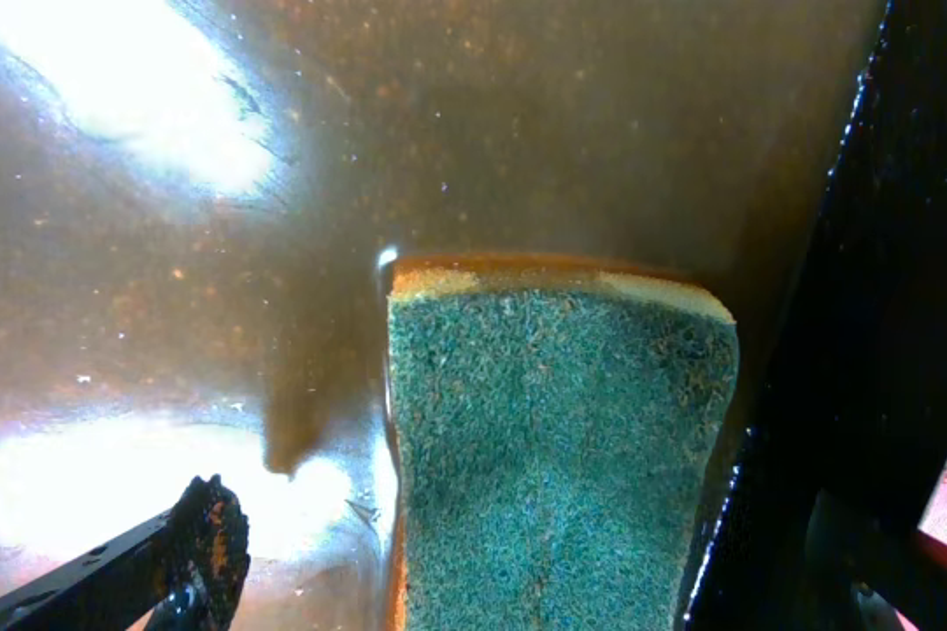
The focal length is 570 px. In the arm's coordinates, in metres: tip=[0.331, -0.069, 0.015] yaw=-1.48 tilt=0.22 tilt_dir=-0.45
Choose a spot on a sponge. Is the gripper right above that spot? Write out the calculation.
Sponge: at (563, 356)
Going straight down, the gripper lands at: (515, 490)
Error right in the picture ≈ 0.007 m
Error up in the picture ≈ 0.026 m
Picture right, in the arm's axes = (cos(yaw), sin(yaw)) = (cos(-1.48), sin(-1.48)) = (0.091, -0.996)
Picture up, in the arm's axes = (-sin(yaw), cos(yaw)) = (0.996, 0.091)
Move = error right × picture right + error up × picture up = 0.007 × (0.091, -0.996) + 0.026 × (0.996, 0.091) = (0.027, -0.005) m
Target = tip + move = (0.331, -0.069) + (0.027, -0.005) = (0.358, -0.074) m
Distance to move = √(0.027² + (-0.005)²) = 0.027 m
Lined up (within 0.02 m)? 0.027 ≥ 0.02, so no
